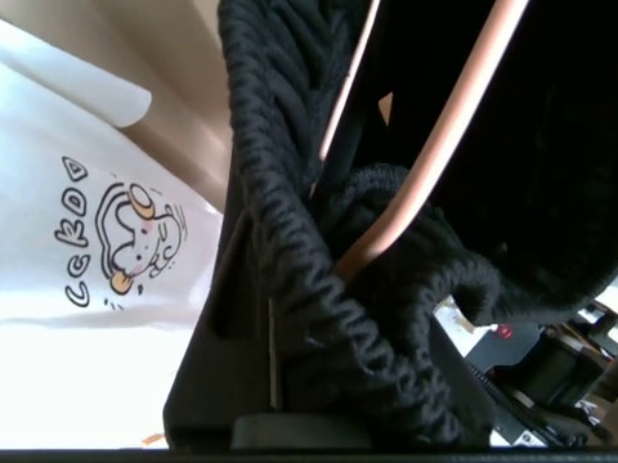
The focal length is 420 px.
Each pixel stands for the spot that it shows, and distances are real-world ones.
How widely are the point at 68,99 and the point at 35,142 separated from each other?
0.115 meters

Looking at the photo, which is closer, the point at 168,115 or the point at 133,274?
the point at 133,274

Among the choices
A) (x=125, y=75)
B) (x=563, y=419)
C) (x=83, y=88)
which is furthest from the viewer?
(x=563, y=419)

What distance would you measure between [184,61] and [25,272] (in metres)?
0.472

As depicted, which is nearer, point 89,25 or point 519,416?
point 89,25

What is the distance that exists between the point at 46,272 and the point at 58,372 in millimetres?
104

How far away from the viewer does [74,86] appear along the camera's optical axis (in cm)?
48.5

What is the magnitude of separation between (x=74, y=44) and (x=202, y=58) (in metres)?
0.234

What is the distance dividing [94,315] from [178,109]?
1.542 ft

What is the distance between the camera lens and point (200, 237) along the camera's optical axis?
71.8 centimetres

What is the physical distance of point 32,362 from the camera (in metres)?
0.317

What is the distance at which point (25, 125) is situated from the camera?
398 mm

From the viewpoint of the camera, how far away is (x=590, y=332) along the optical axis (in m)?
1.008

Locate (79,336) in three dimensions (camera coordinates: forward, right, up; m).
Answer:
(0.385, -0.223, -0.102)

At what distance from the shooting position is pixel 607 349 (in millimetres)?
986

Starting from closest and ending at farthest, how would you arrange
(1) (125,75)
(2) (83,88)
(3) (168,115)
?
1. (2) (83,88)
2. (1) (125,75)
3. (3) (168,115)

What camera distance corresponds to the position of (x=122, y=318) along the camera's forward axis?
1.606ft

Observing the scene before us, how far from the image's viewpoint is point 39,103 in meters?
0.430

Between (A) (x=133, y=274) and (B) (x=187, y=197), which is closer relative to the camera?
(A) (x=133, y=274)

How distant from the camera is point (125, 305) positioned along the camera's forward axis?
0.530 metres

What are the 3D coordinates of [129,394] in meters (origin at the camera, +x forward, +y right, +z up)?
(0.392, -0.175, -0.159)

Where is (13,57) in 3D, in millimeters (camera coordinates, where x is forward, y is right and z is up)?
(412, -311, 184)

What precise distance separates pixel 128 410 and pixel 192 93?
601 mm
